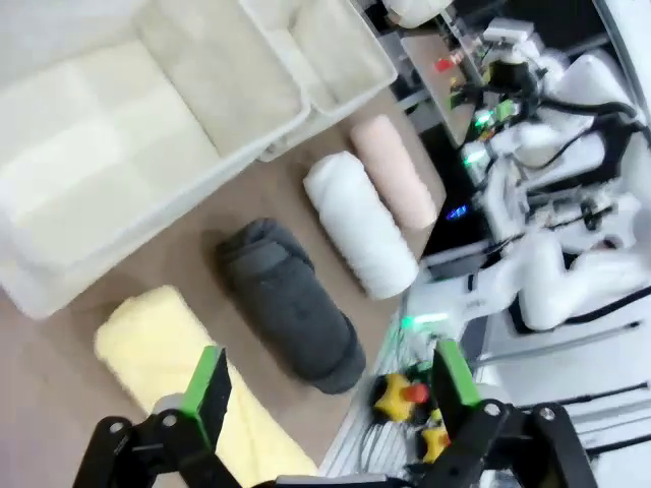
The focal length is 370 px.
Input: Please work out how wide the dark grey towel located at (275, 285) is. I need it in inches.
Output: 3.1
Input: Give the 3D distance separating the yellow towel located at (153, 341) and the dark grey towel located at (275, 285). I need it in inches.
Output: 5.4
